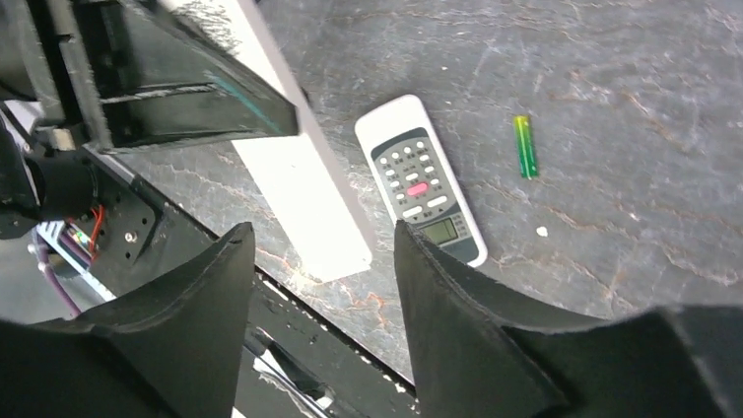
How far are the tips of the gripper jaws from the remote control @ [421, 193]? about 17.2 centimetres
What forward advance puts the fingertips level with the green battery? about 13.6 centimetres
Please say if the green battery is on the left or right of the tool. right
